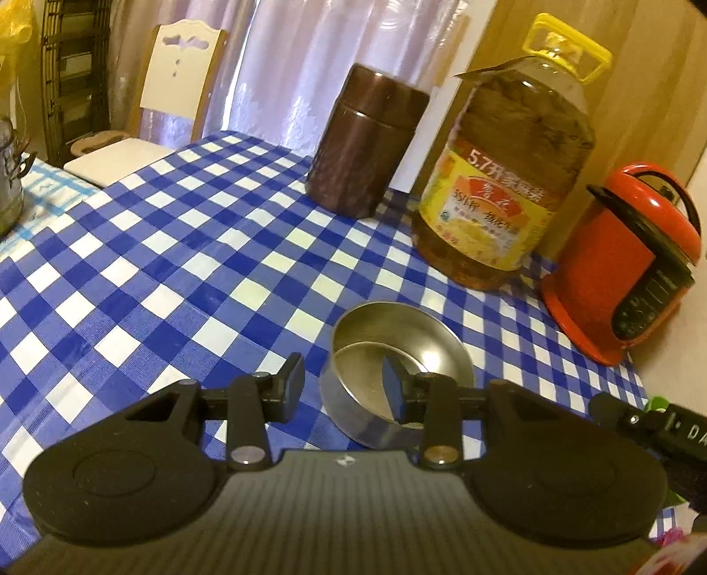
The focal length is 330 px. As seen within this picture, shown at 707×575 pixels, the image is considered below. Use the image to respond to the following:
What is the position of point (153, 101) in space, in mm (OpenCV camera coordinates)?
(-789, -739, 1055)

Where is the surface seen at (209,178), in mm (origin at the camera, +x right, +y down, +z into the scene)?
(-180, -135, 402)

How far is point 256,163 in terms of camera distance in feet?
1.545

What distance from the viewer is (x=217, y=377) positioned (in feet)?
0.704

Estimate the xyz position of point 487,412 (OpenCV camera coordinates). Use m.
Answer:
(0.042, 0.039, 0.084)

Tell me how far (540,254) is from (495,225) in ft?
0.965

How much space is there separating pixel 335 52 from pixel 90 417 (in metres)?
1.423

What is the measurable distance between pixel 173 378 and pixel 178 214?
201mm

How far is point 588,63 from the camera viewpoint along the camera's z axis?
326mm

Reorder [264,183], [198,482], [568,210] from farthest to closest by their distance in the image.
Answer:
1. [568,210]
2. [264,183]
3. [198,482]

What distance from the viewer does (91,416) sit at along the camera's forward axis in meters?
0.152

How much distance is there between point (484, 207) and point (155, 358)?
35.0 centimetres

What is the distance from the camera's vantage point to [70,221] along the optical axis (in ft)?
0.837

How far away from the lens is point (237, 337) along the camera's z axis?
0.246m

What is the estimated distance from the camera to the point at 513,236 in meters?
0.348

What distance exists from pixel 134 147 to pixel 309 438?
4.535ft

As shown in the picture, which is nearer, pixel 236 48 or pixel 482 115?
pixel 482 115

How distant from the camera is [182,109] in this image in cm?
105.7

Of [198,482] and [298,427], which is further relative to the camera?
[298,427]

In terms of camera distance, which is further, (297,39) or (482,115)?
(297,39)

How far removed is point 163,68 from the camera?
982 millimetres

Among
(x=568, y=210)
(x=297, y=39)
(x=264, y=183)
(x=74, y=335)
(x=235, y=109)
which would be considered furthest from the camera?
(x=235, y=109)

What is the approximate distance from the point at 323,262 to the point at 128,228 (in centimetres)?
21.3
